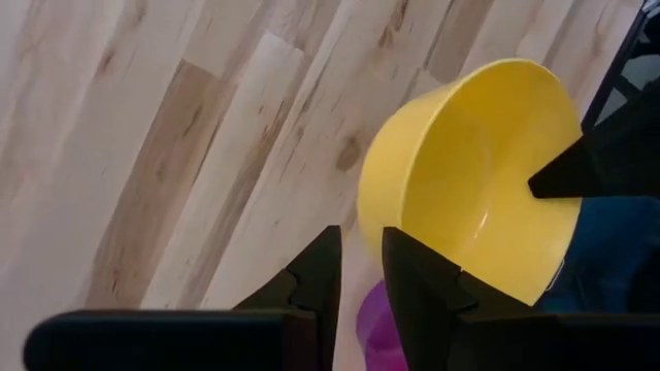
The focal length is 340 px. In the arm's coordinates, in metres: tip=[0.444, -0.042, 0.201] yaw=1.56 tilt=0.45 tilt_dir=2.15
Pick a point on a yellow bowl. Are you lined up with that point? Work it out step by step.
Yellow bowl: at (459, 149)
Going straight down, the gripper lands at: (261, 190)
Error right in the picture ~ 0.081 m
Error up in the picture ~ 0.033 m
Picture right, in the arm's axes = (cos(yaw), sin(yaw)) = (cos(1.56), sin(1.56)) = (0.011, 1.000)
Picture up, in the arm's axes = (-sin(yaw), cos(yaw)) = (-1.000, 0.011)
Move = error right * picture right + error up * picture up = 0.081 * (0.011, 1.000) + 0.033 * (-1.000, 0.011) = (-0.032, 0.081) m
Target = tip + move = (0.444, -0.042) + (-0.032, 0.081) = (0.412, 0.039) m
Distance to move = sqrt((-0.032)**2 + 0.081**2) = 0.087 m
Lined up (within 0.02 m)? 0.087 >= 0.02, so no
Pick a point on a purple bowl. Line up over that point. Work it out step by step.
Purple bowl: at (382, 336)
Going straight down, the gripper lands at: (261, 190)
Error right in the picture ~ 0.127 m
Error up in the picture ~ -0.166 m
Picture right, in the arm's axes = (cos(yaw), sin(yaw)) = (cos(1.56), sin(1.56)) = (0.011, 1.000)
Picture up, in the arm's axes = (-sin(yaw), cos(yaw)) = (-1.000, 0.011)
Move = error right * picture right + error up * picture up = 0.127 * (0.011, 1.000) + (-0.166) * (-1.000, 0.011) = (0.167, 0.125) m
Target = tip + move = (0.444, -0.042) + (0.167, 0.125) = (0.611, 0.083) m
Distance to move = sqrt(0.167**2 + 0.125**2) = 0.209 m
Lined up before moving (within 0.02 m)? 0.209 >= 0.02, so no
